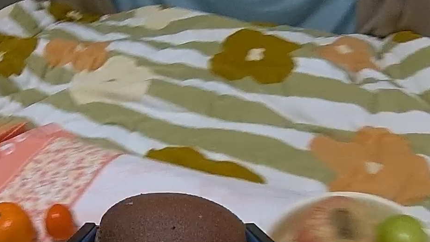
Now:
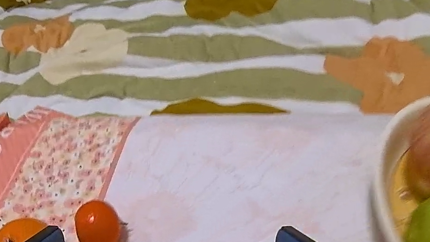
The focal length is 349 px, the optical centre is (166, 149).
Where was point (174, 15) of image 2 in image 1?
[197, 67]
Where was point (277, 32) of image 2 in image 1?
[280, 104]
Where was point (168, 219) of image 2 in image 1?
hidden
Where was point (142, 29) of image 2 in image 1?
[166, 73]
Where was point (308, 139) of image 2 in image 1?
[234, 202]
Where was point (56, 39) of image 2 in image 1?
[91, 62]
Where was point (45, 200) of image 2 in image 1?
[33, 196]
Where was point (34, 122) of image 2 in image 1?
[45, 135]
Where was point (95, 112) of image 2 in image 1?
[103, 137]
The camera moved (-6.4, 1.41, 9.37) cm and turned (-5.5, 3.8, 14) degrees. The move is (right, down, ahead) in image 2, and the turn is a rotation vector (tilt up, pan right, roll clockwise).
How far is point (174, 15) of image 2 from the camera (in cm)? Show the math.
Match in image 1: (197, 67)
Lens distortion: too large to triangulate
Depth by eye ≈ 84.7 cm
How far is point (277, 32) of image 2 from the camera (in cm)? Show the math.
Match in image 1: (280, 104)
Lens distortion: too large to triangulate
Depth by eye ≈ 69.5 cm
